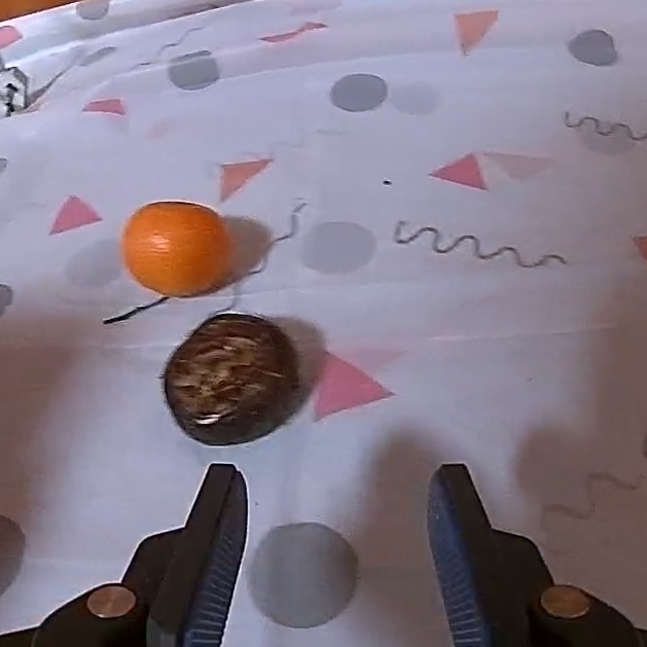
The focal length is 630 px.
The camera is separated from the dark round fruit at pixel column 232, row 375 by 0.185m.
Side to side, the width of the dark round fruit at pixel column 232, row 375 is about 0.042m.
